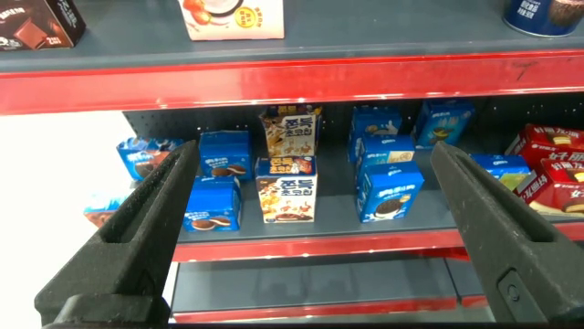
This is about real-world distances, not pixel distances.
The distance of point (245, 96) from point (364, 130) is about 40 centimeters.
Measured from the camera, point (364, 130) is 64 centimeters away.
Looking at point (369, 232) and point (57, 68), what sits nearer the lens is point (57, 68).
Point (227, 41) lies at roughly 29 centimeters from the camera.
